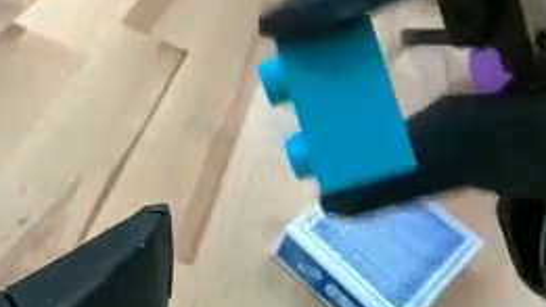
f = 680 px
- which farther the blue brick or the card box: the card box
- measured distance the blue brick at (337,105) to the card box at (381,262): 19 centimeters
- the blue brick_width: 2 centimeters
- the blue brick max extent: 3 centimeters
